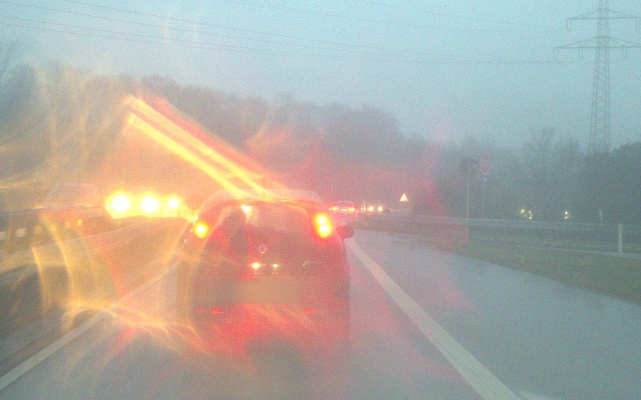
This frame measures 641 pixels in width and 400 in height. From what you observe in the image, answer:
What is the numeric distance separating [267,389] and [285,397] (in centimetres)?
17

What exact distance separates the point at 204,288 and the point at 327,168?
148cm

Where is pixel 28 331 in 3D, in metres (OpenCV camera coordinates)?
(-2.80, 1.25, 14.29)

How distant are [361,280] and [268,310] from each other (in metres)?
0.84

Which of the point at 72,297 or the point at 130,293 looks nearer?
the point at 130,293

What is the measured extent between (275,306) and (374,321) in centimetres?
87

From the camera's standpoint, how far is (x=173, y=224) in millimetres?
12933

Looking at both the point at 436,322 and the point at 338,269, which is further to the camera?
the point at 436,322

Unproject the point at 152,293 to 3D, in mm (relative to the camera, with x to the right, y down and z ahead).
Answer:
(-1454, 800, 12917)

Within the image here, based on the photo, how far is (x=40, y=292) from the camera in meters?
17.7

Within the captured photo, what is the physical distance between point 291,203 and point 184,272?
3.62 ft

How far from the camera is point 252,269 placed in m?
12.9

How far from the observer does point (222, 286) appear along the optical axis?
12901mm

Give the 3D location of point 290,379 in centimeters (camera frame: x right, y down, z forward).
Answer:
(-26, 153, 1285)

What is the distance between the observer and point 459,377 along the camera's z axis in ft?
39.5

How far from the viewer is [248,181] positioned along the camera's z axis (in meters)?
13.0

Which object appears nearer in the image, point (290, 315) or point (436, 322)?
point (290, 315)

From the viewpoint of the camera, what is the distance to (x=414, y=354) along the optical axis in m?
12.7

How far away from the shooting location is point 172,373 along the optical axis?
1282cm

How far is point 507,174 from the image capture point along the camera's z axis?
6281cm

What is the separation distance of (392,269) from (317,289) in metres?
0.67
